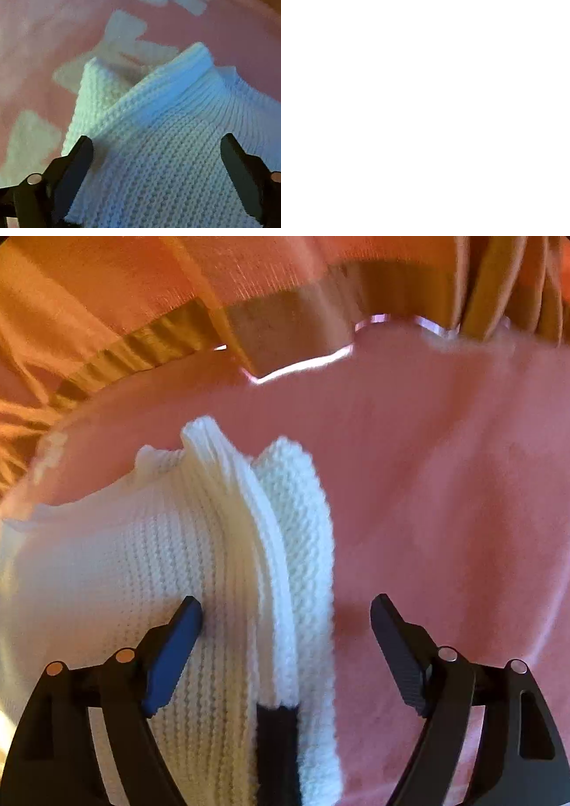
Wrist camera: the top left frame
Operator: Which has the larger distance to the camera, point (x=279, y=213) or point (x=112, y=127)?
Robot: point (x=112, y=127)
Operator: Give me the range from the camera to point (x=6, y=181). (Unit: m) Round it. Just the number.
Robot: 0.12
Operator: From where this photo was taken, how far away is point (x=90, y=32)? (Unit: m) Round it. Just the number.
Robot: 0.18
Operator: From where this photo was taken, how far away is point (x=51, y=186)? (Unit: m) Round it. Just the number.
Robot: 0.07
